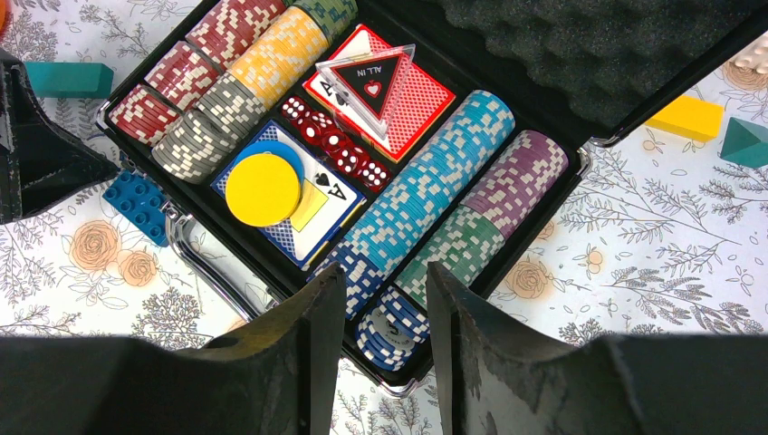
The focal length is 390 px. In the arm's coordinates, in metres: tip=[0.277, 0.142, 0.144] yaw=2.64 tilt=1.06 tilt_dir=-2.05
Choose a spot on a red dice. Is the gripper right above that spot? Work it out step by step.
Red dice: at (335, 140)
Spot straight below the gripper: (396, 280)
Offset right in the picture ≈ -0.042 m
Offset up in the picture ≈ 0.099 m
Picture right, in the arm's axes = (cos(yaw), sin(yaw)) = (cos(2.64), sin(2.64)) = (-0.877, 0.481)
Picture up, in the arm's axes = (-sin(yaw), cos(yaw)) = (-0.481, -0.877)
Move = offset right * picture right + offset up * picture up = -0.042 * (-0.877, 0.481) + 0.099 * (-0.481, -0.877) = (-0.011, -0.107) m
Target = tip + move = (0.277, 0.142) + (-0.011, -0.107) = (0.266, 0.035) m
Length of the move = sqrt((-0.011)^2 + (-0.107)^2) = 0.108 m
Lined up (within 0.02 m)? 0.108 >= 0.02, so no
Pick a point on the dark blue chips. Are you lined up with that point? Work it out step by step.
Dark blue chips: at (391, 333)
Spot straight below the gripper: (396, 280)
Offset right in the picture ≈ -0.003 m
Offset up in the picture ≈ -0.032 m
Picture right, in the arm's axes = (cos(yaw), sin(yaw)) = (cos(2.64), sin(2.64)) = (-0.877, 0.481)
Picture up, in the arm's axes = (-sin(yaw), cos(yaw)) = (-0.481, -0.877)
Move = offset right * picture right + offset up * picture up = -0.003 * (-0.877, 0.481) + (-0.032) * (-0.481, -0.877) = (0.018, 0.027) m
Target = tip + move = (0.277, 0.142) + (0.018, 0.027) = (0.295, 0.169) m
Length of the move = sqrt(0.018^2 + 0.027^2) = 0.032 m
Lined up (within 0.02 m)? 0.032 >= 0.02, so no
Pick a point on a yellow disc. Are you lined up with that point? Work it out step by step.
Yellow disc: at (263, 190)
Spot straight below the gripper: (396, 280)
Offset right in the picture ≈ -0.088 m
Offset up in the picture ≈ 0.060 m
Picture right, in the arm's axes = (cos(yaw), sin(yaw)) = (cos(2.64), sin(2.64)) = (-0.877, 0.481)
Picture up, in the arm's axes = (-sin(yaw), cos(yaw)) = (-0.481, -0.877)
Move = offset right * picture right + offset up * picture up = -0.088 * (-0.877, 0.481) + 0.060 * (-0.481, -0.877) = (0.048, -0.095) m
Target = tip + move = (0.277, 0.142) + (0.048, -0.095) = (0.325, 0.047) m
Length of the move = sqrt(0.048^2 + (-0.095)^2) = 0.106 m
Lined up (within 0.02 m)? 0.106 >= 0.02, so no
